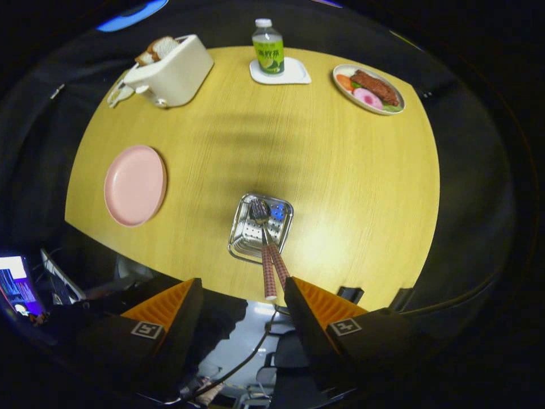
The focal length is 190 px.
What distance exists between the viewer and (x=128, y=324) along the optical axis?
0.051m

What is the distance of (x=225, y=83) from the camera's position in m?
0.369

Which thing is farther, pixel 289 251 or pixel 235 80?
pixel 235 80

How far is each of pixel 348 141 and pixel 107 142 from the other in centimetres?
66.4

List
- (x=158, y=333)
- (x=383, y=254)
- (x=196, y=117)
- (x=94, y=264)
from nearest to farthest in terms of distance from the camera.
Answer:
(x=158, y=333) → (x=383, y=254) → (x=196, y=117) → (x=94, y=264)

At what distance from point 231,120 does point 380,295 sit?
551mm

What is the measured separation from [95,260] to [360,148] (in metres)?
1.731

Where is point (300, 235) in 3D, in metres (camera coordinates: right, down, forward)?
(0.051, 0.064, 0.334)

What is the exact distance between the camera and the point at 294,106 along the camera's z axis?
35.2 cm

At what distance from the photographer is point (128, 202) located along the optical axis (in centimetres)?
35.0

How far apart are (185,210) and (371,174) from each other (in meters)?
0.389

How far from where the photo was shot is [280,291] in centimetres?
33.5

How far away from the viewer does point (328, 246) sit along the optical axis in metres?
0.332

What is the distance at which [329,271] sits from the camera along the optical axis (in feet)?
1.081

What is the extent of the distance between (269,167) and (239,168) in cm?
5.8

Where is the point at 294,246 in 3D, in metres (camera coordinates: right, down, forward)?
(0.042, 0.088, 0.334)

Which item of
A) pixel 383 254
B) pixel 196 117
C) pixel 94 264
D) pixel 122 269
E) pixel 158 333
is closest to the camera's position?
pixel 158 333

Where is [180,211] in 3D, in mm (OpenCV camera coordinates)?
(-188, 16, 351)

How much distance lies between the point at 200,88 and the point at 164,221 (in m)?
0.403

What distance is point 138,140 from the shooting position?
0.365 meters

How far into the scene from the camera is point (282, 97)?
0.356 meters

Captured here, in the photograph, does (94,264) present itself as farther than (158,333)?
Yes
